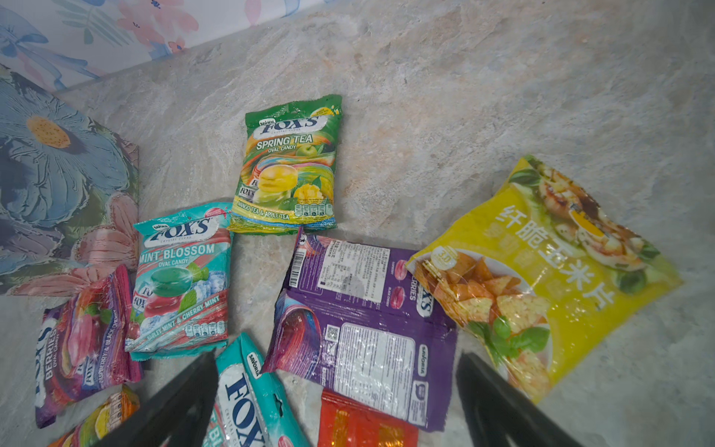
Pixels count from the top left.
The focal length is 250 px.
Moving the face-down purple packet at (x=368, y=321) horizontally to reach the yellow packet at (x=542, y=271): right or left? Right.
Does the face-down purple packet at (x=368, y=321) span less than 8 in in width? Return a boolean. True
